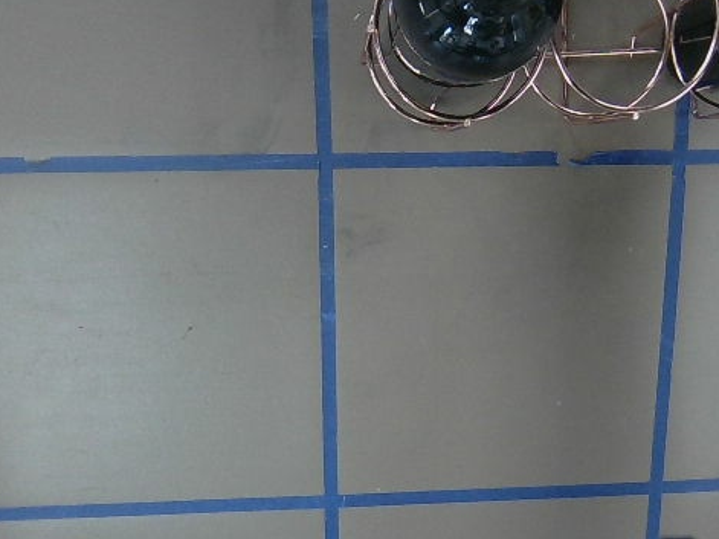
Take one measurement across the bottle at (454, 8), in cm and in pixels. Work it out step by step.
Real span ≈ 6.8 cm
Endpoints: (394, 8), (561, 8)
Span in pixels = 561 - 394 = 167 px
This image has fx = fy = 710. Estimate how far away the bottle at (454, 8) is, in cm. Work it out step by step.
Distance from the camera = focal length × real span / span in pixels = 710 × 6.8 / 167 = 28.9 cm
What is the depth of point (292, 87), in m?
0.446
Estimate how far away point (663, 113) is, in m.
0.463
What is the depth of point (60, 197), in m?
0.451
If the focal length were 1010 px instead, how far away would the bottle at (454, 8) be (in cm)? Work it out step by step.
Distance from the camera = focal length × real span / span in pixels = 1010 × 6.8 / 167 = 41.1 cm
